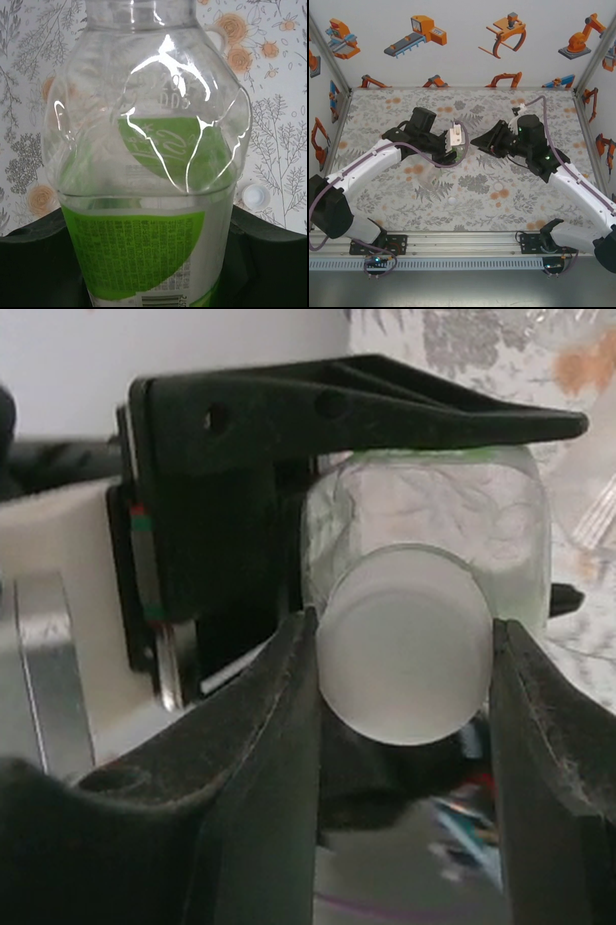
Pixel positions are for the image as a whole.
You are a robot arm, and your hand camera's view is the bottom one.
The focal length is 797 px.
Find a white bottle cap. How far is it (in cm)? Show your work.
Pixel: (403, 649)
Edge pixels: (400, 744), (409, 546)
Size in pixels = √((409 - 400)² + (744 - 546)²) = 198 px
Actual size ≈ 3.5 cm
Depth = focal length · actual size / size in pixels = 797 · 3.5 / 198 = 14.1 cm
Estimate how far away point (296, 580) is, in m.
0.23
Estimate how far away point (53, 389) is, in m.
0.70
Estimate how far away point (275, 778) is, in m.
0.09
